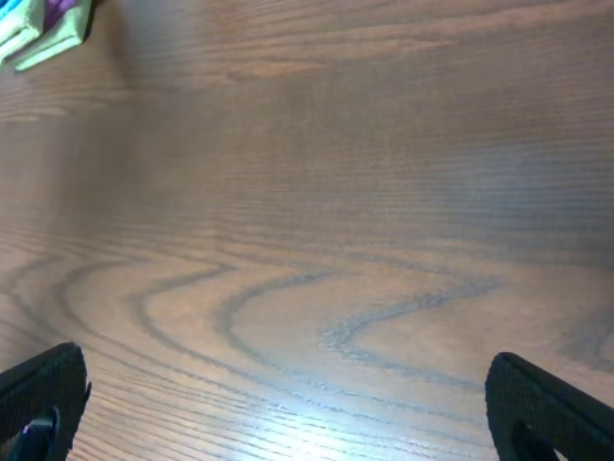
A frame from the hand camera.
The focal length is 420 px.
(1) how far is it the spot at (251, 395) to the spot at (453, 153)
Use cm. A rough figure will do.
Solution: 22 centimeters.
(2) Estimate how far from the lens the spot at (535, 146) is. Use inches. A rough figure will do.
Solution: 11 inches.
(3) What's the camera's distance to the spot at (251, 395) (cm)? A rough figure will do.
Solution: 30 centimeters.
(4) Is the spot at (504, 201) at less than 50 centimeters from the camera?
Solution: Yes.
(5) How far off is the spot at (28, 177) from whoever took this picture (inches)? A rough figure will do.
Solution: 19 inches.
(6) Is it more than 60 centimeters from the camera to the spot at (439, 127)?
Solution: No.
